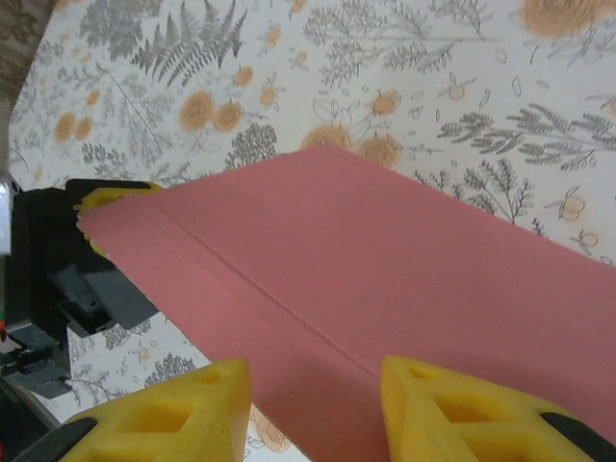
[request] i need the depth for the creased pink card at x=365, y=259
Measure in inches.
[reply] The camera is 5.6 inches from the creased pink card at x=365, y=259.
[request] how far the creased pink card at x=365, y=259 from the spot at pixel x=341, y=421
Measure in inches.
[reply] Roughly 2.5 inches.
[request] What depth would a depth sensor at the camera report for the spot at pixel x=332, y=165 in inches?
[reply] Looks like 8.4 inches.
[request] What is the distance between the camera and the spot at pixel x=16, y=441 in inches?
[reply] I'd say 14.2 inches.
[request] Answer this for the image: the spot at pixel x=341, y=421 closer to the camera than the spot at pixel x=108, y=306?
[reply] Yes.
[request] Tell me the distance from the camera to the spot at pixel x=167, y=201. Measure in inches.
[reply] The depth is 6.4 inches.
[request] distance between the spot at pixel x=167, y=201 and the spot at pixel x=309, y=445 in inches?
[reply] 4.6 inches or so.
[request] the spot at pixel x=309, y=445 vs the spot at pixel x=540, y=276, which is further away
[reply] The spot at pixel x=540, y=276, I'd say.
